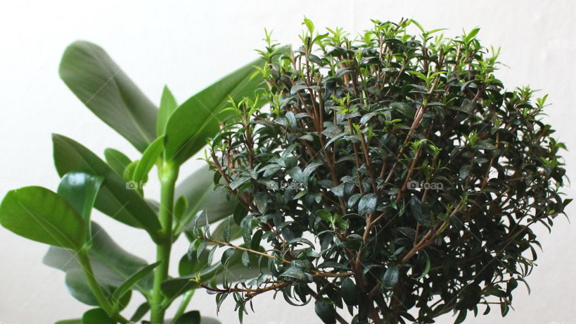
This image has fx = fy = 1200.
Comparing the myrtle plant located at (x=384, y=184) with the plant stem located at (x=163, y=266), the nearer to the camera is the myrtle plant.
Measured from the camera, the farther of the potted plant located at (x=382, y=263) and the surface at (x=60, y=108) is the surface at (x=60, y=108).
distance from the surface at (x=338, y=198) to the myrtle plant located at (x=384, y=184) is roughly 3.3 cm
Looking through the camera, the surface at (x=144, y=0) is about 97.4 cm away.
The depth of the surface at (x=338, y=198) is 63.3 cm.
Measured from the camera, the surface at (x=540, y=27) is 97.9 cm away.
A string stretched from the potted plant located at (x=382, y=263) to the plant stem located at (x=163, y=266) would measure 19.1 cm.
